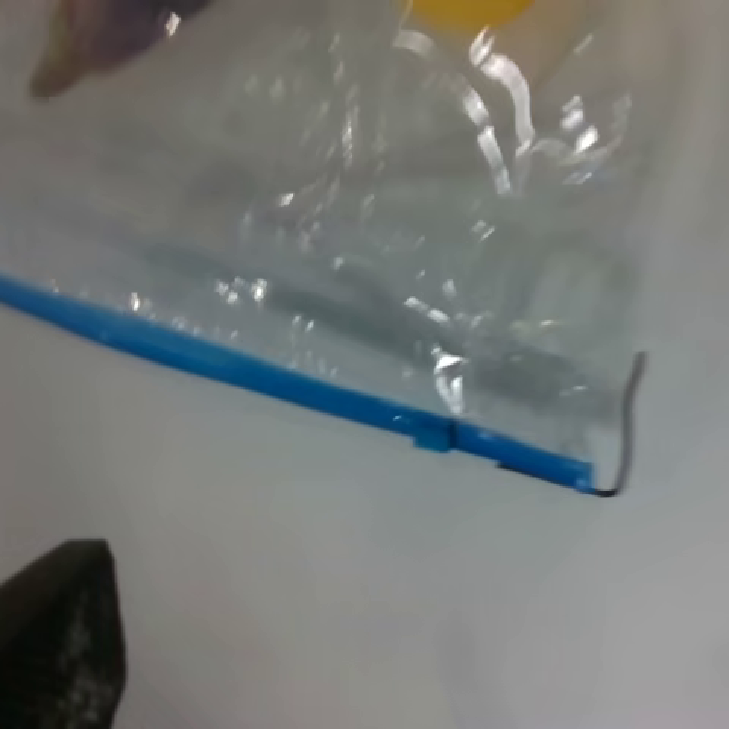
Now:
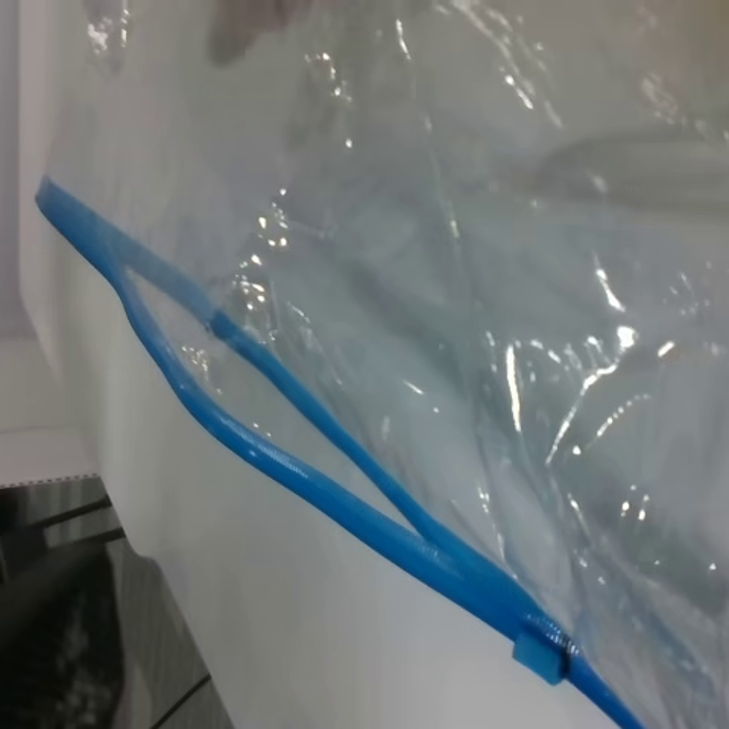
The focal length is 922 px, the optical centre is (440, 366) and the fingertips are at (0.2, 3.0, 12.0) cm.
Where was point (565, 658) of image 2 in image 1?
[452, 432]
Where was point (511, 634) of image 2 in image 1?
[409, 432]
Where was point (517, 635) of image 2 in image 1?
[414, 432]
